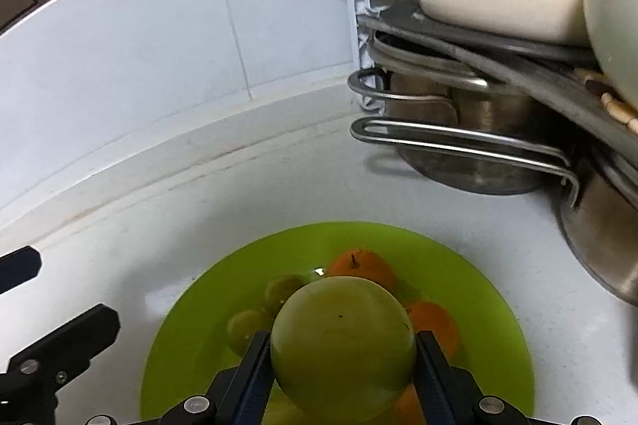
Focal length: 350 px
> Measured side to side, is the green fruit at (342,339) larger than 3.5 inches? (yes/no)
No.
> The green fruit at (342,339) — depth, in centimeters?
9 centimeters.
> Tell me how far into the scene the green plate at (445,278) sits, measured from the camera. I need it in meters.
0.21 meters.
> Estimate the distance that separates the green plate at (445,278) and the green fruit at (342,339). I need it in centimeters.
13 centimeters.
